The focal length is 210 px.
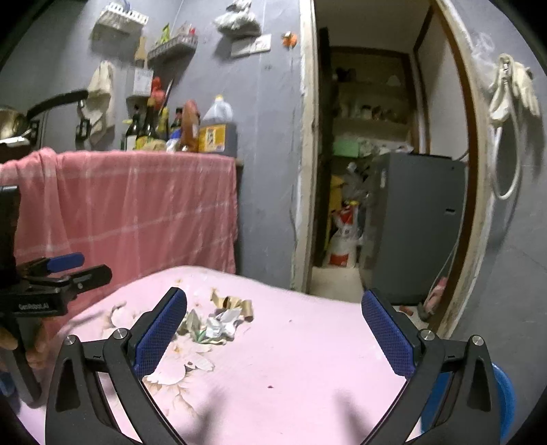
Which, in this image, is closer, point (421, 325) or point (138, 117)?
point (138, 117)

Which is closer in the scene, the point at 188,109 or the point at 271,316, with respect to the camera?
the point at 271,316

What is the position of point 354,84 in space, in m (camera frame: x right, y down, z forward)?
(0.796, -1.376, 1.554)

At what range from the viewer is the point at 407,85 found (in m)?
1.32

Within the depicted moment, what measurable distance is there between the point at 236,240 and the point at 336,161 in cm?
119.4

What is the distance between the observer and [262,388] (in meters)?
0.16

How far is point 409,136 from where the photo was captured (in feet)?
4.87

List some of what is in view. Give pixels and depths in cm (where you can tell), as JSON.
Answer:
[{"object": "pink checked cloth", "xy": [130, 205], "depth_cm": 32.8}, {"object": "grey cabinet", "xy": [414, 219], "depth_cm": 88.9}, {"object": "blue bin", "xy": [503, 397]}]

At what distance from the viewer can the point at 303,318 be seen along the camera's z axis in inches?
11.00

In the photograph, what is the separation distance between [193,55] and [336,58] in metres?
1.59

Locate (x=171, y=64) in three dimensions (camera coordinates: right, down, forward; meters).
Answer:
(-0.512, -0.833, 0.738)

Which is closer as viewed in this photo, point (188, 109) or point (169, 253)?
point (169, 253)

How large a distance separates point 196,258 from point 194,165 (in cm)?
24.8

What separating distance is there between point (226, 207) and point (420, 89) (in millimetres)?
1964

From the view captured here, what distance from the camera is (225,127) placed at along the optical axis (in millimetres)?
646

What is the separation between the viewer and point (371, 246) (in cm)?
117.8

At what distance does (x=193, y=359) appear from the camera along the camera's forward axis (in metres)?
0.18

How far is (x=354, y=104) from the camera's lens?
5.316 ft
